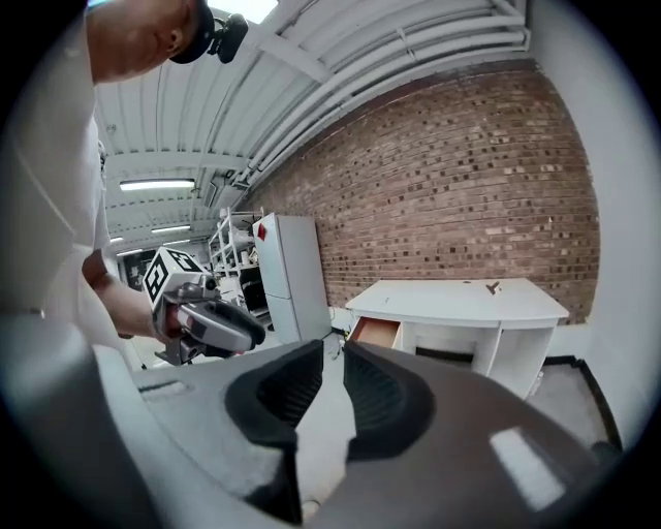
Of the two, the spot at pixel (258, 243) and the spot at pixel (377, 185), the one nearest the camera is the spot at pixel (377, 185).
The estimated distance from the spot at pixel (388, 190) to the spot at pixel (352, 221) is 1.5 feet.
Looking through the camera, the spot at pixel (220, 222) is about 9.4 feet away.
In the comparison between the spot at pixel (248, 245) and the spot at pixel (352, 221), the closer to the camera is the spot at pixel (352, 221).
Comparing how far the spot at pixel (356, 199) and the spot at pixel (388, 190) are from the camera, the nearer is the spot at pixel (388, 190).
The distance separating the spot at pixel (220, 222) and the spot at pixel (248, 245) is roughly 3.5 feet.
